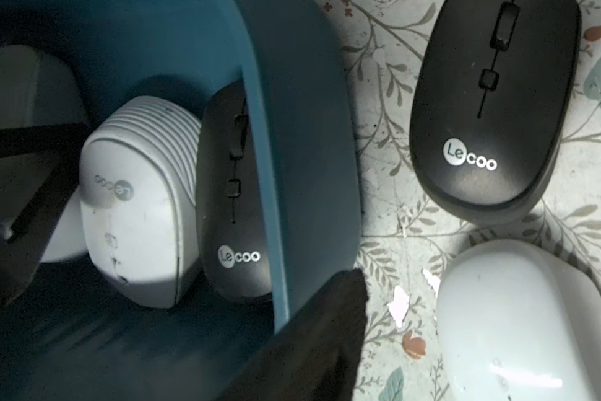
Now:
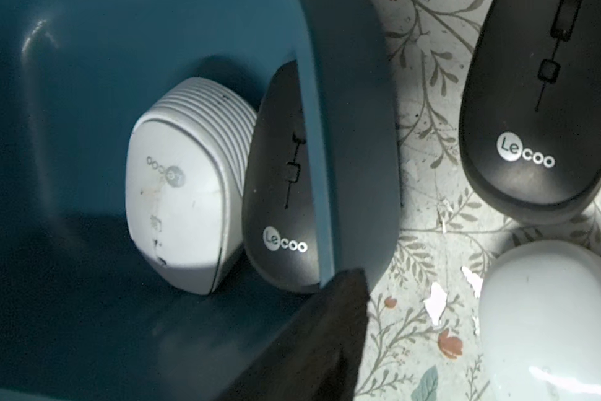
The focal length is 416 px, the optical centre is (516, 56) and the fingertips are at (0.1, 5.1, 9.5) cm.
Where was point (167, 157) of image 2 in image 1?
[115, 172]
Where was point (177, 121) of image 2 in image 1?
[123, 137]
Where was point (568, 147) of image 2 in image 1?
[509, 150]
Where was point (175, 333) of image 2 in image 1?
[138, 349]
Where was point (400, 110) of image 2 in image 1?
[359, 121]
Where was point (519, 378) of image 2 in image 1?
[476, 374]
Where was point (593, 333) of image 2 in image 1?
[543, 327]
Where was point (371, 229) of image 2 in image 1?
[328, 236]
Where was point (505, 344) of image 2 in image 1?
[461, 342]
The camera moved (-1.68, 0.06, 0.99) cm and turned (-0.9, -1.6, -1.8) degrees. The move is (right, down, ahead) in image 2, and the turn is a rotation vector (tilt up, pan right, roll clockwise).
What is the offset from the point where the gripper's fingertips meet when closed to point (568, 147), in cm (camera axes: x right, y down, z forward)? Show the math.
Same point in image 1: (509, 150)
Lens distortion: small
With the camera's turn undone = (509, 150) rotated by (0.9, 1.6, 1.8) degrees = (518, 143)
Parallax in x = 518 - 568 = -50 px
Pixels from centre = 518 - 516 = 2 px
Depth = (focal length × move right - pixels from centre × move ahead) / parallax = (416 × (-1.68) - 2 × 0.99) / (-50) = (-698.88 - 1.98) / (-50) = -700.86 / (-50) = 14.0 cm
Right of the camera ≈ 1.8 cm
Down from the camera ≈ 2.9 cm
Offset = (right, down, depth) - fingertips = (1.8, 2.9, 14.0) - (0.1, 5.1, 9.5) = (1.7, -2.2, 4.5) cm
Between the fingers? no
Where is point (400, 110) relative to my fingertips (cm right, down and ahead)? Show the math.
Same point in image 1: (359, 121)
Lens distortion: small
With the camera's turn undone = (359, 121) rotated by (0.9, 1.6, 1.8) degrees = (371, 109)
Parallax in x = 371 - 400 = -29 px
Pixels from centre = 371 - 516 = -145 px
Depth = (focal length × move right - pixels from centre × move ahead) / parallax = (416 × (-1.68) - (-145) × 0.99) / (-29) = (-698.88 - (-143.55)) / (-29) = -555.33 / (-29) = 19.1 cm
Right of the camera ≈ -5.3 cm
Down from the camera ≈ 2.3 cm
Offset = (right, down, depth) - fingertips = (-5.3, 2.3, 19.1) - (0.1, 5.1, 9.5) = (-5.4, -2.8, 9.6) cm
Between the fingers? no
